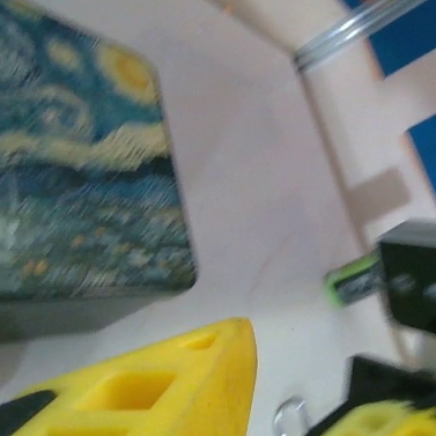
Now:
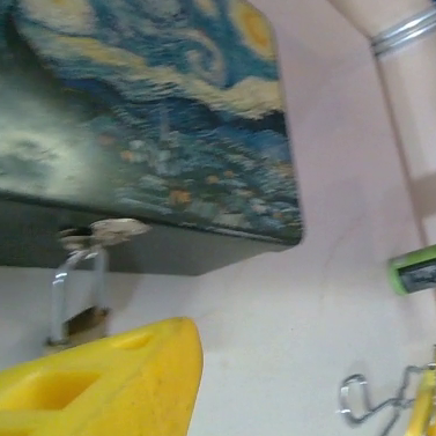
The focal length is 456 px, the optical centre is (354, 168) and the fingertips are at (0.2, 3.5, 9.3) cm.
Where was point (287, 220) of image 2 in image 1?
[176, 266]
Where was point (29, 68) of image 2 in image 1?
out of view
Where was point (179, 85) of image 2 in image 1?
[32, 149]
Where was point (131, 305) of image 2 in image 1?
[17, 375]
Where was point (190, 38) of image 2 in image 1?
[45, 97]
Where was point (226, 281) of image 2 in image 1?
[132, 330]
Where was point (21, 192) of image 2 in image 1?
out of view
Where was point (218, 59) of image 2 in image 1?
[82, 113]
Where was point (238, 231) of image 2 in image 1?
[114, 290]
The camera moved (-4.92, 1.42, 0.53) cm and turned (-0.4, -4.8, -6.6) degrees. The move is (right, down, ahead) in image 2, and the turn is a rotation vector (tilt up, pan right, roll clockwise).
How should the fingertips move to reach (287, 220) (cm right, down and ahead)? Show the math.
Same point in image 1: (176, 266)
Lens distortion: small
Without the rotation = (176, 266) rotated by (0.4, 4.8, 6.6) degrees = (209, 242)
Parallax in x = 209 - 287 = -78 px
Pixels from centre = 209 - 354 = -145 px
Depth = (focal length · move right - pixels from centre · move ahead) / parallax = (456 · (-4.92) - (-145) · 0.53) / (-78) = (-2243.52 - (-76.85)) / (-78) = -2166.67 / (-78) = 27.8 cm
Right of the camera = (x - centre x) · depth / focal length = (287 - 354) · 27.8 / 456 = -4.1 cm
Down from the camera = (y - centre y) · depth / focal length = (220 - 168) · 27.8 / 456 = 3.2 cm
From the fingertips = (right, down, depth) - fingertips = (-4.1, 3.2, 27.8) - (0.2, 3.5, 9.3) = (-4.3, -0.3, 18.5) cm
Between the fingers? no
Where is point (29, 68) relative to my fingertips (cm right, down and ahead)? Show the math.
Same point in image 1: out of view, so can't triangulate
Estimated depth ≈ 16.6 cm
Right of the camera ≈ -12.0 cm
Down from the camera ≈ -3.7 cm
From the fingertips = (right, down, depth) - fingertips = (-12.0, -3.7, 16.6) - (0.2, 3.5, 9.3) = (-12.2, -7.2, 7.3) cm
Between the fingers? no
